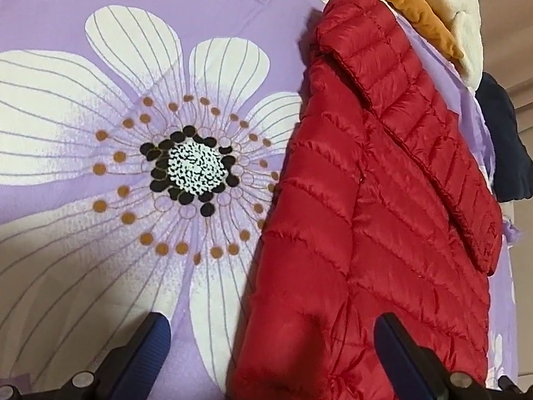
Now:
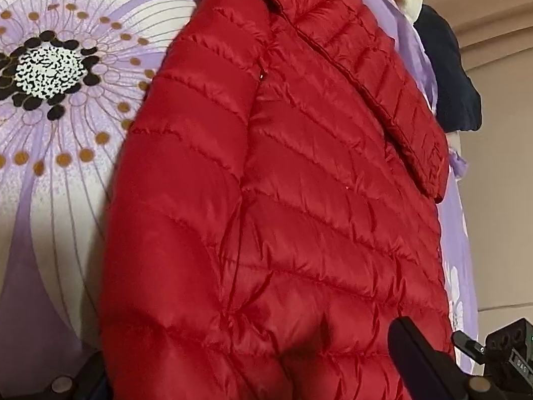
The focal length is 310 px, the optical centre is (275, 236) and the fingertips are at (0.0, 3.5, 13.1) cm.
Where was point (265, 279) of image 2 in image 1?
[360, 353]
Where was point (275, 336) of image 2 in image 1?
[362, 395]
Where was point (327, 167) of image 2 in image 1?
[407, 260]
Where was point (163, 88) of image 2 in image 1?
[290, 196]
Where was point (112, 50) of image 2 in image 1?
[244, 151]
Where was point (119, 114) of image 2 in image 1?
[255, 214]
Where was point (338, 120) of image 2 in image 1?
[416, 214]
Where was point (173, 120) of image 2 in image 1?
[301, 228]
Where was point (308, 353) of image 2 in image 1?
out of view
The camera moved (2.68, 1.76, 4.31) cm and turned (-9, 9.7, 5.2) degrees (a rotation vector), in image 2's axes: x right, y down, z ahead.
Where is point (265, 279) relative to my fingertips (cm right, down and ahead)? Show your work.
Same point in image 1: (360, 353)
Lens distortion: too large to triangulate
Depth ≈ 12.5 cm
Right of the camera = (x - centre x) · depth / focal length = (265 - 275) · 12.5 / 310 = -0.4 cm
Down from the camera = (y - centre y) · depth / focal length = (279 - 236) · 12.5 / 310 = 1.7 cm
From the fingertips = (right, down, depth) - fingertips = (-0.4, 1.7, 12.5) - (0.0, 3.5, 13.1) = (-0.4, -1.8, -0.6) cm
Between the fingers? maybe
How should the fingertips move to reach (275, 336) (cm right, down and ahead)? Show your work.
Same point in image 1: (362, 395)
Lens distortion: too large to triangulate
Depth ≈ 12.0 cm
Right of the camera = (x - centre x) · depth / focal length = (275 - 275) · 12.0 / 310 = 0.0 cm
Down from the camera = (y - centre y) · depth / focal length = (336 - 236) · 12.0 / 310 = 3.9 cm
From the fingertips = (right, down, depth) - fingertips = (0.0, 3.9, 12.0) - (0.0, 3.5, 13.1) = (0.0, 0.4, -1.1) cm
Between the fingers? yes
